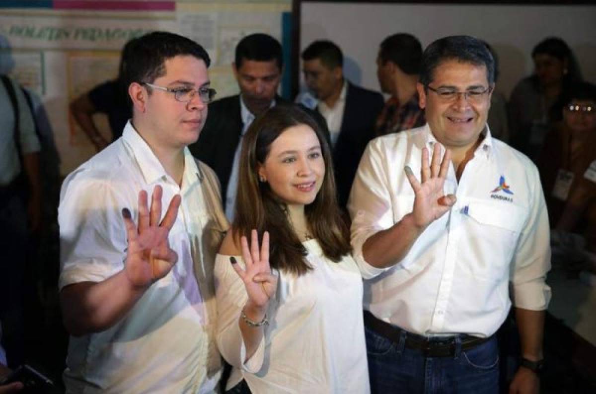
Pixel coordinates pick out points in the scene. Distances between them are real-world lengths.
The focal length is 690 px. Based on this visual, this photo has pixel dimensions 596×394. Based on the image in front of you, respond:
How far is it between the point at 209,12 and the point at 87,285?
2884 millimetres

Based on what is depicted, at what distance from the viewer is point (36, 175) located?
3.78 meters

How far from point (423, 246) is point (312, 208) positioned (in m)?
0.34

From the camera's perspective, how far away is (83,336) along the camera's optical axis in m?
1.74

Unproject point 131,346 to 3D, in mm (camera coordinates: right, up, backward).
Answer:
(-420, -378, -1733)

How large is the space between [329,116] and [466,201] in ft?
6.39

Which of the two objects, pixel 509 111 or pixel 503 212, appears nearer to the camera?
pixel 503 212

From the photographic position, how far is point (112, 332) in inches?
67.8

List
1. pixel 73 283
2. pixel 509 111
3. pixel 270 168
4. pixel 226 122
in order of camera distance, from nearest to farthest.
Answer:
pixel 73 283 → pixel 270 168 → pixel 226 122 → pixel 509 111

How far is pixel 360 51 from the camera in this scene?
168 inches

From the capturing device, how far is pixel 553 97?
4273 millimetres

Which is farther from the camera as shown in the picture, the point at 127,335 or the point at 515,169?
the point at 515,169

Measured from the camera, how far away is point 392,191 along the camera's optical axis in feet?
6.66

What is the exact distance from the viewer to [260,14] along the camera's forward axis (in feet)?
13.8

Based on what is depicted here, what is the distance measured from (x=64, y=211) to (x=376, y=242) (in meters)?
0.82

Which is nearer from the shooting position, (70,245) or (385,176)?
(70,245)

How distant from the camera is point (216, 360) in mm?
1867

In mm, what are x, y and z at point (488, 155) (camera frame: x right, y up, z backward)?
(572, 126, -2059)

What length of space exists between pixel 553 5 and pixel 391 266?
3.10 meters

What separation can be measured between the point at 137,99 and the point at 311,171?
0.51 metres

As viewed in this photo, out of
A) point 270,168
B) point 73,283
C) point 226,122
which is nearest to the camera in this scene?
point 73,283

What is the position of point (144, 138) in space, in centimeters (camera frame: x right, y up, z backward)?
(-41, 16, -185)

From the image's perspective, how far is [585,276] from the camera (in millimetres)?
2787
